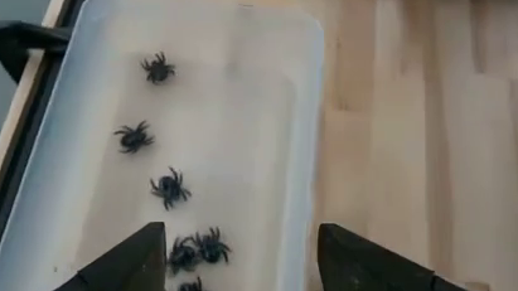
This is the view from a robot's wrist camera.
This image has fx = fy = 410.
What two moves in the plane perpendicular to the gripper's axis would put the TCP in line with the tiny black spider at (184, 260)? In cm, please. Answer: 2.7 centimetres to the left and 11.1 centimetres down
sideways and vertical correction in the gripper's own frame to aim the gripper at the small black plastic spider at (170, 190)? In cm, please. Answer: 3.9 centimetres to the left and 7.0 centimetres down
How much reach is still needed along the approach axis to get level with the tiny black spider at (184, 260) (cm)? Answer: 16.6 centimetres
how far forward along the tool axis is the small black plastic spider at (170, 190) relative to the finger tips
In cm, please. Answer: 20.0 centimetres
